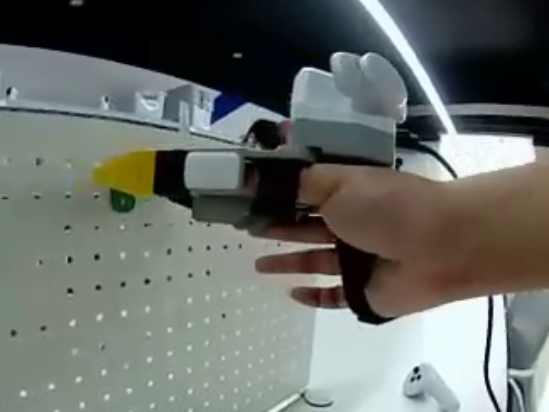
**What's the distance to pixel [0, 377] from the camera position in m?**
Around 0.184 metres.

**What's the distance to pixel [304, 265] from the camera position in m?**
Around 0.251 metres.

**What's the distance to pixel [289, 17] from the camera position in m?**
Around 2.981 metres.

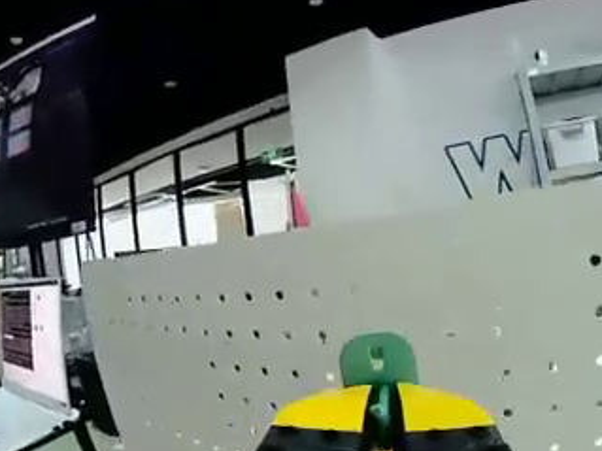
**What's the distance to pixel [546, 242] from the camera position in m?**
Around 0.162 metres.

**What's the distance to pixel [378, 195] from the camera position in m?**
Around 2.677 metres.

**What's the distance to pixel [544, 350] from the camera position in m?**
Around 0.164 metres.

